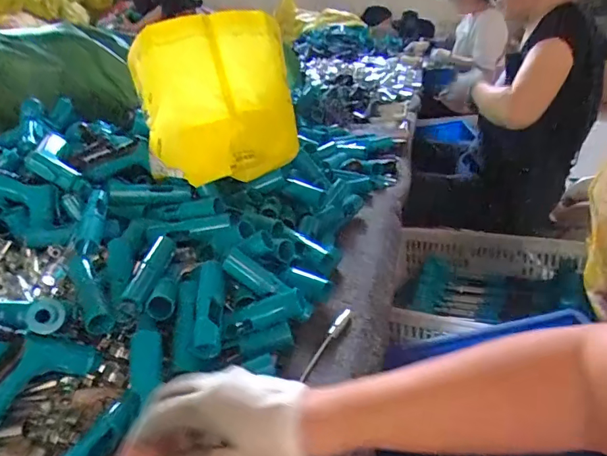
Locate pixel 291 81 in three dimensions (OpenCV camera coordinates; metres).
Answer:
(-0.032, -0.405, 1.273)

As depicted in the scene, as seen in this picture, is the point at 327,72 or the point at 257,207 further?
the point at 327,72

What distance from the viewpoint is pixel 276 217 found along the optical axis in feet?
2.193

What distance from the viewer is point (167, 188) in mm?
728

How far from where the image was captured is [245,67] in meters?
0.692

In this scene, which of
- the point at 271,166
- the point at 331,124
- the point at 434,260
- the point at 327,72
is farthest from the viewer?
the point at 327,72

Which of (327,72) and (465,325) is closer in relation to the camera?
(465,325)

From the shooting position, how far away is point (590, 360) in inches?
12.24

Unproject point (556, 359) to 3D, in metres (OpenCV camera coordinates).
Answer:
(0.178, 0.092, 0.323)

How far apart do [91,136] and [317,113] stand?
63.1 centimetres

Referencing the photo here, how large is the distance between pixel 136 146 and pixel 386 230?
0.445 m

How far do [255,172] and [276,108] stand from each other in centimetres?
11.2

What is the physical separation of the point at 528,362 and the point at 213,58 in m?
0.587

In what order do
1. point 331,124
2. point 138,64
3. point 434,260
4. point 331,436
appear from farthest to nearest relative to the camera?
point 434,260, point 331,124, point 138,64, point 331,436

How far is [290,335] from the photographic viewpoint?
1.679ft

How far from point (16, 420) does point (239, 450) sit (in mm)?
286

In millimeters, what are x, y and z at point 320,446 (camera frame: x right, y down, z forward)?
(11, 145, 305)

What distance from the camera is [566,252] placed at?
121.5 cm

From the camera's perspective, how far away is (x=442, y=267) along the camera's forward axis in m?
1.368

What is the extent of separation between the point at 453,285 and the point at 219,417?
1126 mm

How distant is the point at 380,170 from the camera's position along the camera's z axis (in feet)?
3.298

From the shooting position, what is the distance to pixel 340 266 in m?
0.648

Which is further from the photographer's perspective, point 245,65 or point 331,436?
point 245,65
